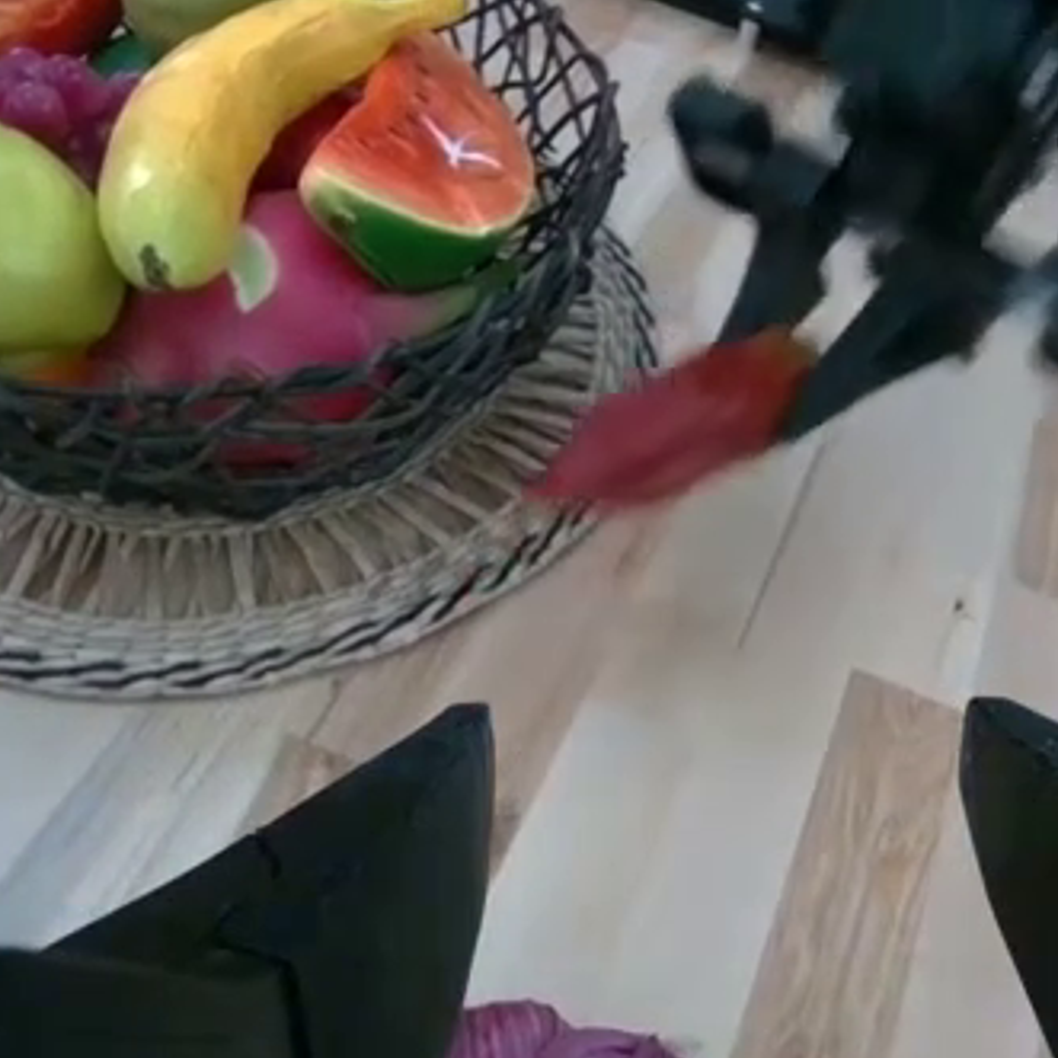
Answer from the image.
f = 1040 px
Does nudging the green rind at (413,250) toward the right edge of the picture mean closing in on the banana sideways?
no
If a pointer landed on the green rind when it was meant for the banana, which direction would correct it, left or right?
left
